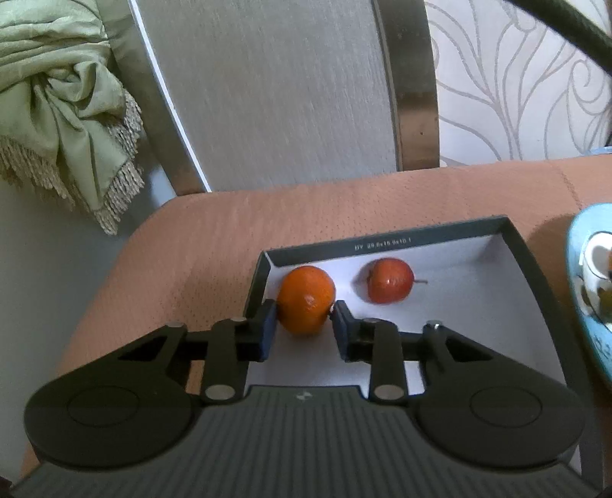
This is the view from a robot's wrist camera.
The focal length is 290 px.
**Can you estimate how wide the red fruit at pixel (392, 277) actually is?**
1.2 inches

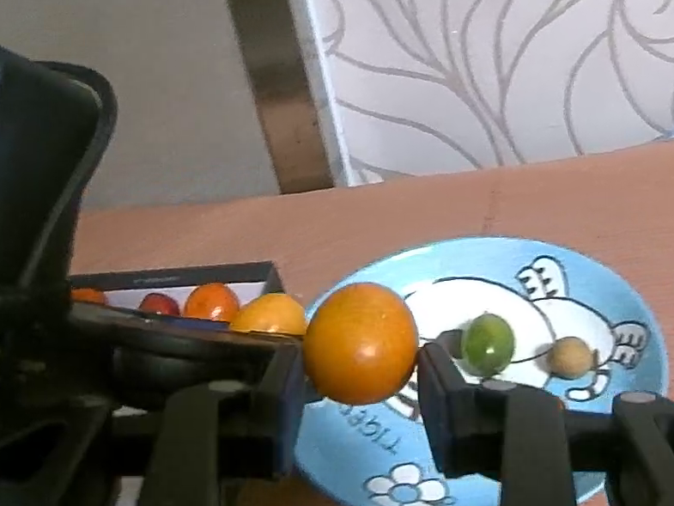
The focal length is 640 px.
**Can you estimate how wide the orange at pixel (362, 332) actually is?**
1.0 inches

